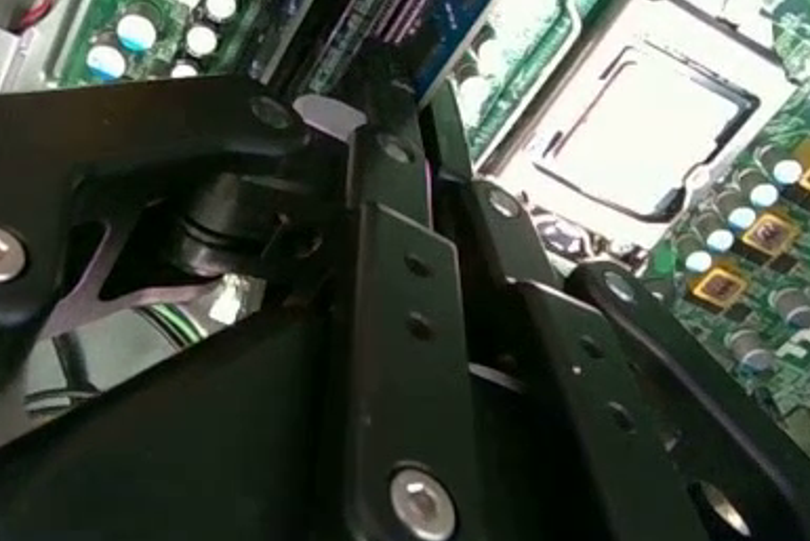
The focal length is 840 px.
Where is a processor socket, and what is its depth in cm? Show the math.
Location: (642, 118)
Endpoints: (571, 219), (718, 22)
Apparent size = √((718 − 571)² + (219 − 22)²) = 246 px
Physical size ≈ 5.4 cm
Depth = focal length × physical size ÷ apparent size = 840 × 5.4 ÷ 246 = 18.4 cm
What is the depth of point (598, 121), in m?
0.18
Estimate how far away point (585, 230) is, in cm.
19.8
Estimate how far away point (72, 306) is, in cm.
10.0
